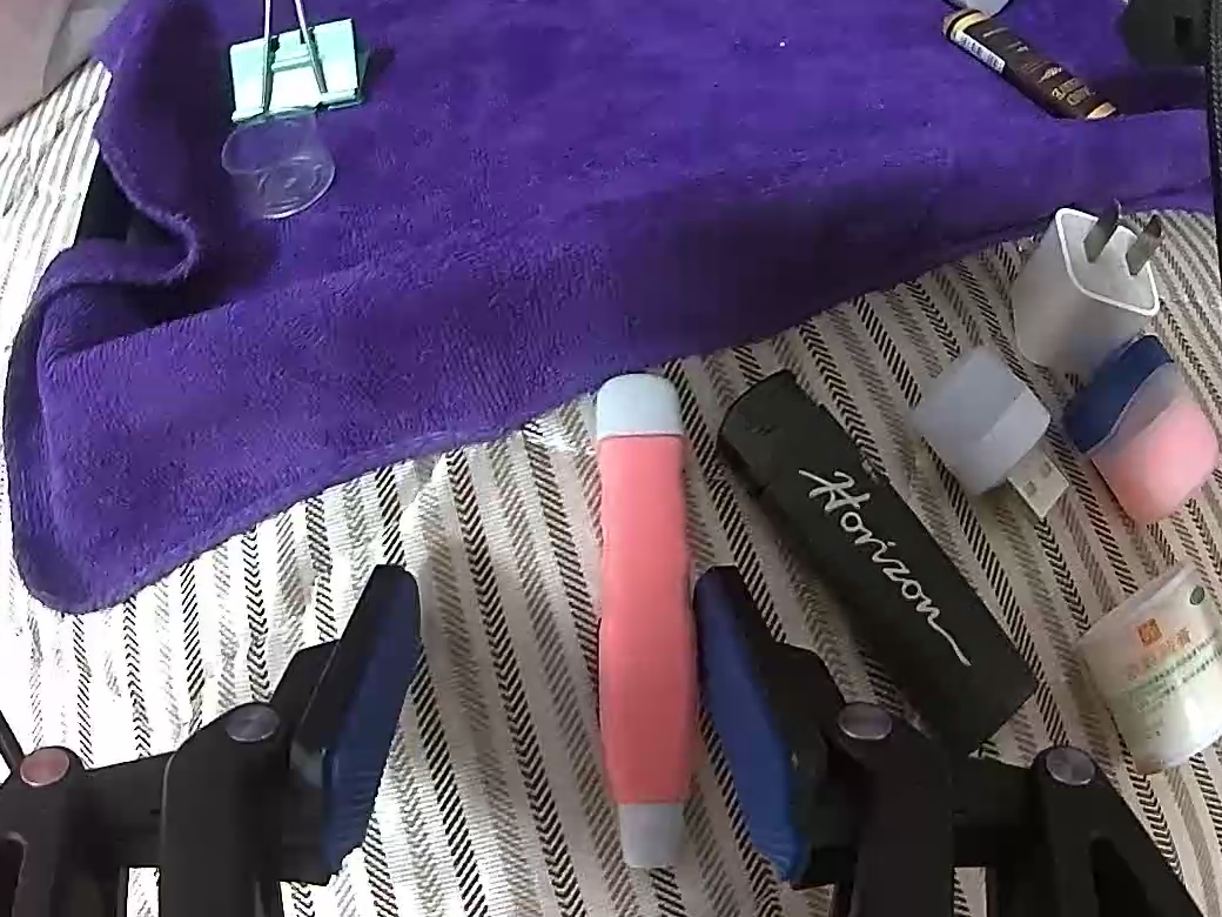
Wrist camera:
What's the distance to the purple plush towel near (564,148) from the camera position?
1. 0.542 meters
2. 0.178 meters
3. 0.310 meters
2
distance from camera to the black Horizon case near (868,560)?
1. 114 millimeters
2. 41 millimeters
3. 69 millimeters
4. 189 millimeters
1
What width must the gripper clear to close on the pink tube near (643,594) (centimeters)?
1.5 centimeters
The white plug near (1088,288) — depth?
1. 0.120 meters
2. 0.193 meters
1
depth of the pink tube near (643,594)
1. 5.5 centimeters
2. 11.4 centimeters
2
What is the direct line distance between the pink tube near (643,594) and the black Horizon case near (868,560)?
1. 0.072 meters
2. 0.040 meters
2
